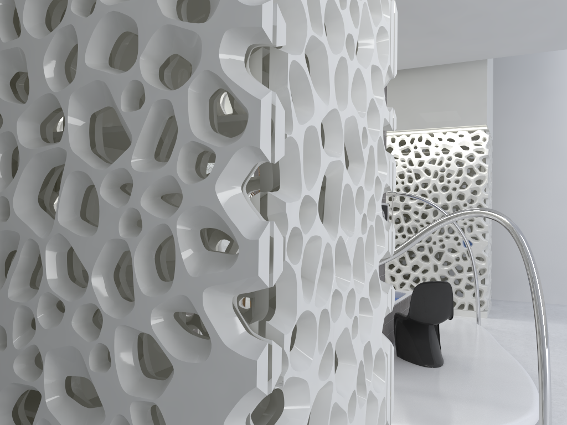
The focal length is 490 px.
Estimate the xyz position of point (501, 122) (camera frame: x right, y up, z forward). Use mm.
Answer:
(4468, 1852, 10044)

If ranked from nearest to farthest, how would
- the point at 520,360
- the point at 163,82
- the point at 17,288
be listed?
the point at 163,82 < the point at 17,288 < the point at 520,360

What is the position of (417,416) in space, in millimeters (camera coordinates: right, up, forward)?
(966, -1477, 3546)

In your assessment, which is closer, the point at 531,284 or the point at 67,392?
the point at 67,392

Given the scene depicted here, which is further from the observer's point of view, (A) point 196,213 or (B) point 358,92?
(B) point 358,92

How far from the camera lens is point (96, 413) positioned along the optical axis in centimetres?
129

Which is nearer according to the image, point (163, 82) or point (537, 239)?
point (163, 82)

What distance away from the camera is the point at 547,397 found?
2.60 meters

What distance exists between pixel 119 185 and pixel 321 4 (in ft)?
2.44

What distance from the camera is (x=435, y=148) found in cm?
846

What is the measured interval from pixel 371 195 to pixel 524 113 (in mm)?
9426

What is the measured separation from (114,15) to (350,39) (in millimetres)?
755

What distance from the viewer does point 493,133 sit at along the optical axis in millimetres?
10115

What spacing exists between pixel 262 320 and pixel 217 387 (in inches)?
9.3

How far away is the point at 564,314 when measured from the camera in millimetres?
8523

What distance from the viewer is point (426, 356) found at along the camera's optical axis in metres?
4.86

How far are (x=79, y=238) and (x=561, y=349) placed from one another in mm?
6467

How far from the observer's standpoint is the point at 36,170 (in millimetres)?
1396

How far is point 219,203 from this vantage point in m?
1.09

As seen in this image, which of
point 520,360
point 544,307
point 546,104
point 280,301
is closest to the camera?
point 280,301

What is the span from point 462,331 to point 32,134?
6083 mm

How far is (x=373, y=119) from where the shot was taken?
193 cm

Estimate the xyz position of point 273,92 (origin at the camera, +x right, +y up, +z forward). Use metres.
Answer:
(-0.02, 0.28, 1.12)
